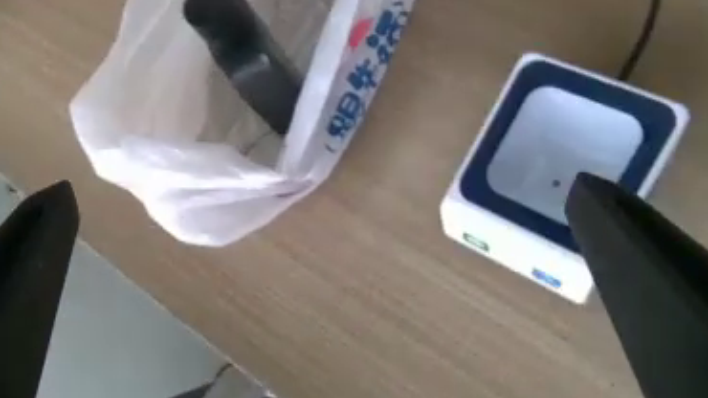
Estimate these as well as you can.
Which is the closer of the two, the spot at (257, 266) or the spot at (25, 73)? Format: JSON
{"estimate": "spot at (257, 266)"}
So how far is the spot at (16, 90) from the spot at (62, 41) in cm? Format: JSON
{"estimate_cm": 6.5}
Any idea how far the spot at (87, 10) is from the spot at (213, 286) in cm? Format: JSON
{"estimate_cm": 30.4}
